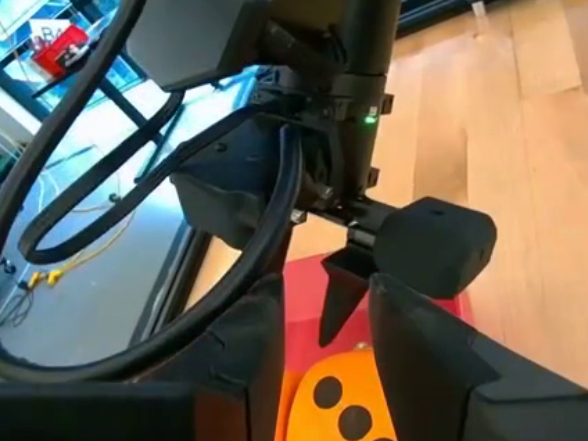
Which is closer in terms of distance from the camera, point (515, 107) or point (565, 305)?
point (565, 305)

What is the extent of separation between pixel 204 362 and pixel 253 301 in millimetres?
25

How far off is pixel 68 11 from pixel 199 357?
396.4 centimetres

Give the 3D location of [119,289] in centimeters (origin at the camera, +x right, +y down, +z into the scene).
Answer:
(-90.9, 35.8, 231.2)

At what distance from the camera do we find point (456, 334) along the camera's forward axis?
0.245ft

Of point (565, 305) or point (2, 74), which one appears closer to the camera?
point (565, 305)

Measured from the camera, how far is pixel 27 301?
280.1cm

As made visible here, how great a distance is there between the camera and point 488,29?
521 millimetres

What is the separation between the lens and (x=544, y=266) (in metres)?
0.321

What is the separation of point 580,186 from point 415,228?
20.7 cm

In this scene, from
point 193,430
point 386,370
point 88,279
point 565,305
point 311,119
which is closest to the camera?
point 193,430

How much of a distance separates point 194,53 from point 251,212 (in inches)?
2.52

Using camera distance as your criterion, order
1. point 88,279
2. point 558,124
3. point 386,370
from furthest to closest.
1. point 88,279
2. point 558,124
3. point 386,370

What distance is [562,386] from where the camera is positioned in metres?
0.060

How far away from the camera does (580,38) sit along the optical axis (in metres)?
0.436

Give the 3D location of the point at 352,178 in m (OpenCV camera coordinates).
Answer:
(0.027, -0.020, 0.212)

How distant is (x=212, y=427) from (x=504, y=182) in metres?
0.390

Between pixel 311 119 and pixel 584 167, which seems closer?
pixel 311 119

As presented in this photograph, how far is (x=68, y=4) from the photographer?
10.663 feet

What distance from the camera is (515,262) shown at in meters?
0.335

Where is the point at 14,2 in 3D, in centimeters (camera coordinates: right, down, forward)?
(-213.1, -166.5, 329.9)

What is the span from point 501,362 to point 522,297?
284 mm

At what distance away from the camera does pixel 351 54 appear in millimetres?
182
